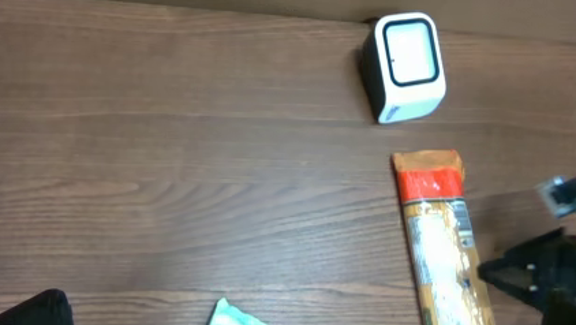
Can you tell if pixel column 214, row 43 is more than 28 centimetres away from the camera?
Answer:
yep
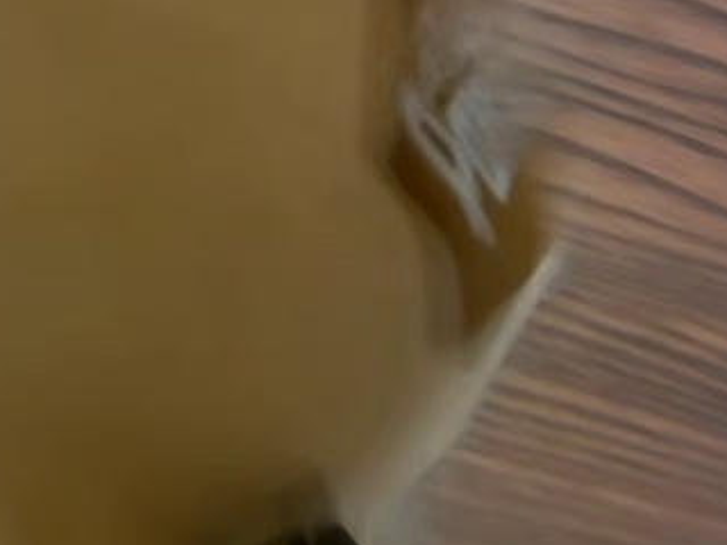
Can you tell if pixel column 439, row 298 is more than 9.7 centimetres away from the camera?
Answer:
yep
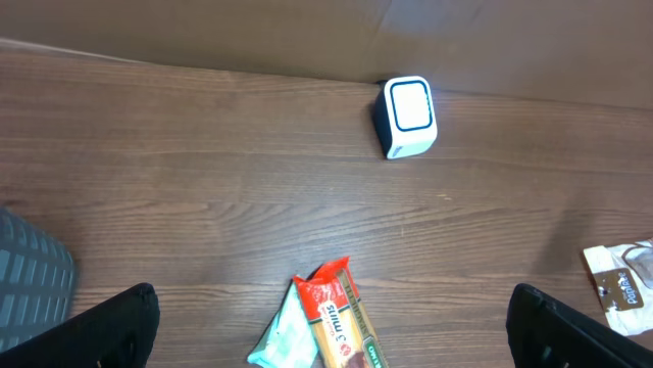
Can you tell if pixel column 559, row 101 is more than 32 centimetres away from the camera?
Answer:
yep
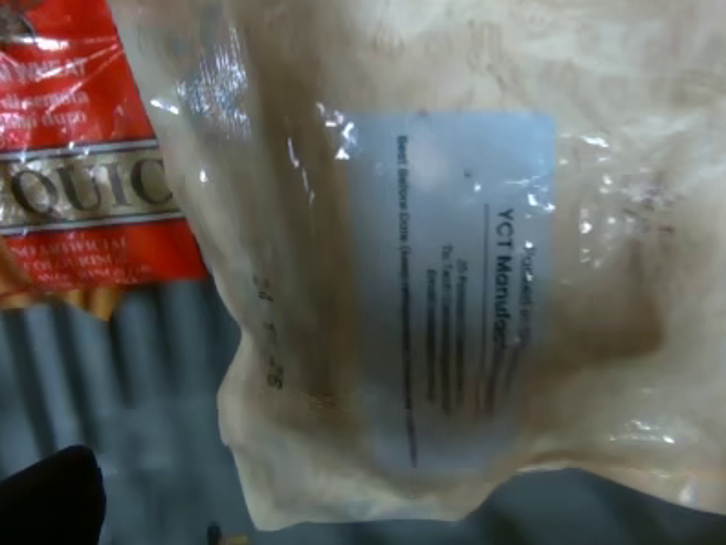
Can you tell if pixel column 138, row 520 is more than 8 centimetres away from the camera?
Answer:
yep
